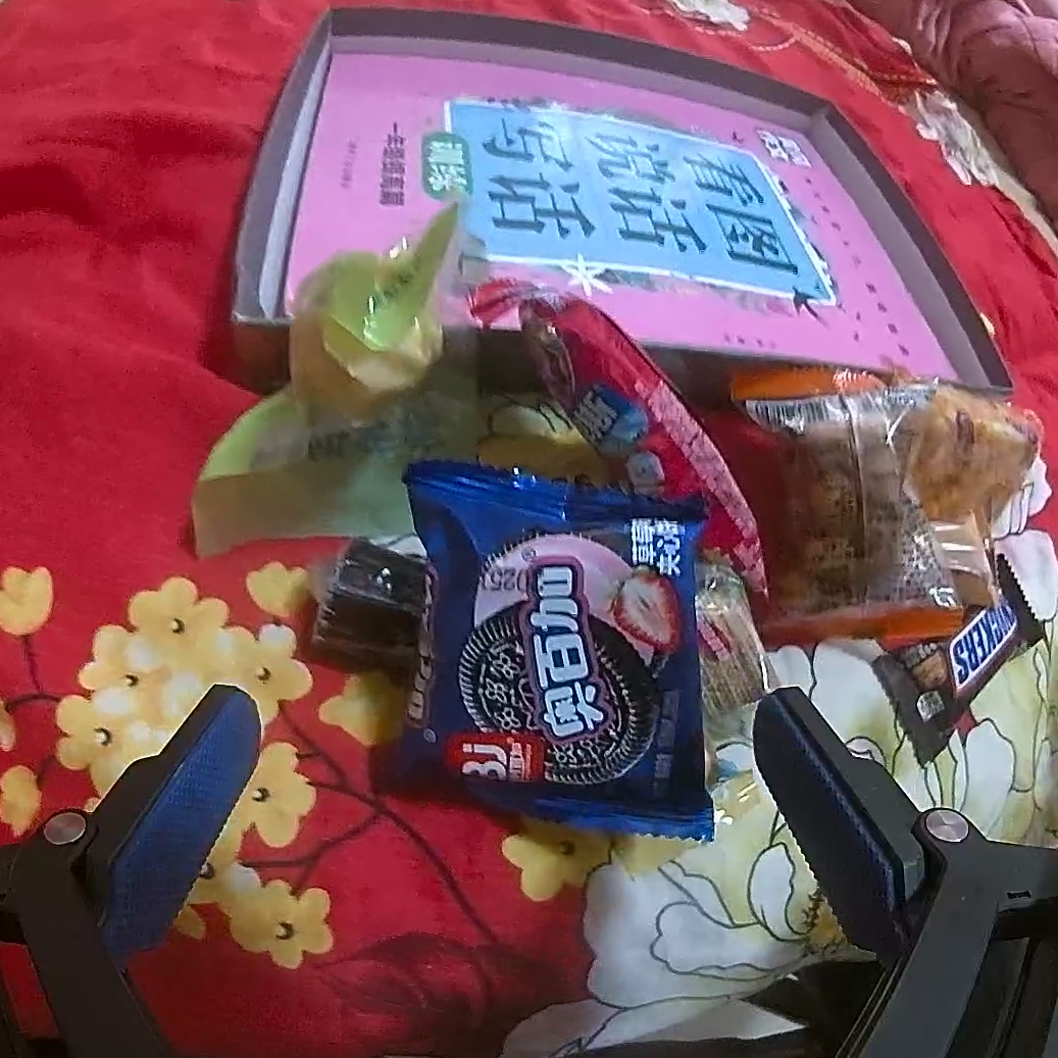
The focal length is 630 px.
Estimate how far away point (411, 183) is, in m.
0.218
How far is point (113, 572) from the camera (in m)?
0.134
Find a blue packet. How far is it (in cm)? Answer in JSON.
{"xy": [556, 694], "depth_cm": 11.8}
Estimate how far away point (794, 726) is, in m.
0.093
